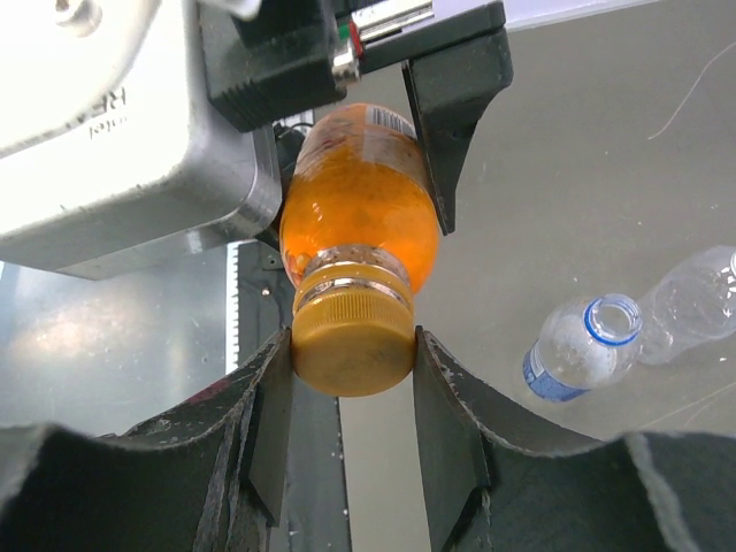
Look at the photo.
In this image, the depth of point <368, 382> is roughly 145 mm.
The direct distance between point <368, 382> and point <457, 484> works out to 71 mm.
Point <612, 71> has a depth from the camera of 617 mm.
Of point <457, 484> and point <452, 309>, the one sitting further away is point <452, 309>.
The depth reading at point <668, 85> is 595 mm.
